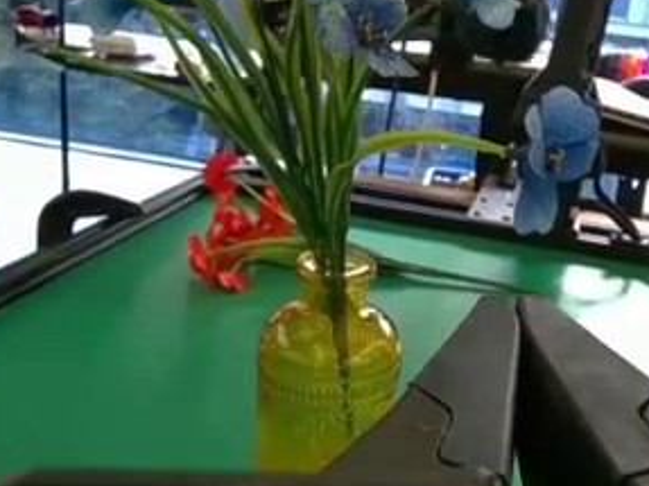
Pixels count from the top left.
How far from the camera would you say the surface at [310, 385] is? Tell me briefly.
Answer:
The surface at [310, 385] sits about 31.8 cm away.
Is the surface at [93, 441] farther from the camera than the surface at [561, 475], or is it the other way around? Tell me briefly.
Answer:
The surface at [93, 441] is deeper.
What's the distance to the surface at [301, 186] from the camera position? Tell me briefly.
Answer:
Estimated at 28.9 cm.
